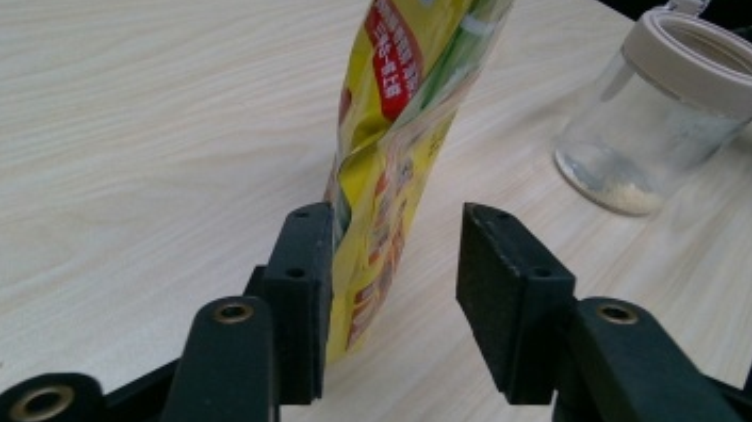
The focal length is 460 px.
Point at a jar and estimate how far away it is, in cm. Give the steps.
Pixel: (661, 116)
Edge pixels: (616, 53), (708, 156)
Span in pixels = √((708 − 616)² + (156 − 53)²) = 138 px
Real span ≈ 7.7 cm
Distance from the camera = focal length × real span / span in pixels = 460 × 7.7 / 138 = 25.7 cm
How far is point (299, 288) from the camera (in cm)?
7.7
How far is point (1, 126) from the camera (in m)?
0.212
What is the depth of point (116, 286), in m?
0.177
